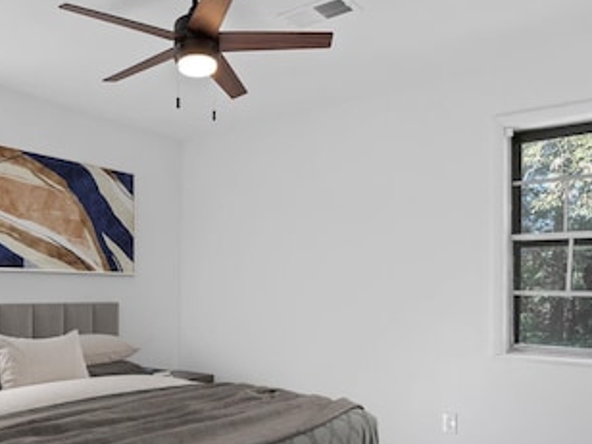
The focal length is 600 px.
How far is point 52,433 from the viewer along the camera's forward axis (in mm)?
2269

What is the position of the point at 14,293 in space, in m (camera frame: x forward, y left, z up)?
(3.90, 1.93, -0.48)

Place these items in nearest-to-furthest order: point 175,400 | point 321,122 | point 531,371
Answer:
point 175,400 < point 531,371 < point 321,122

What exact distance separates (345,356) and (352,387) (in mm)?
221

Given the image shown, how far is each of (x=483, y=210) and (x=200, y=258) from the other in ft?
7.85

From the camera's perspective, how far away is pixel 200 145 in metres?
5.21

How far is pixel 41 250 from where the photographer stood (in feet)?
13.3

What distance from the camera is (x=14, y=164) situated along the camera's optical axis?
155 inches

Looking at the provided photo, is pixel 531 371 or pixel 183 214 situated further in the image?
pixel 183 214

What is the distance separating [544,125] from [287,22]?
65.9 inches

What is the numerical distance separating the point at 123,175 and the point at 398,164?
83.9 inches

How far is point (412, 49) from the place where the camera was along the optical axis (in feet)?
11.7

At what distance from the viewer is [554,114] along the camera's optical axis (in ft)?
11.9

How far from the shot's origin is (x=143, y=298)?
4.85m

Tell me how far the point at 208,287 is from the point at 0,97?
7.06 ft

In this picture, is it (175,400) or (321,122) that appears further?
(321,122)

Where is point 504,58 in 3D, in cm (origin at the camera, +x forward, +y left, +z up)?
(377, -119, 93)

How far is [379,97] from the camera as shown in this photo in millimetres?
4257

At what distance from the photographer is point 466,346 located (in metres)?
3.75

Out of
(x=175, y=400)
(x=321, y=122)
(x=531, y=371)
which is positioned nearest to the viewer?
(x=175, y=400)

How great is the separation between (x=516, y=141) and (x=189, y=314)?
2.88 m

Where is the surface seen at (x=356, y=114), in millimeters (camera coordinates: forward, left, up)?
(4345, -397, 726)
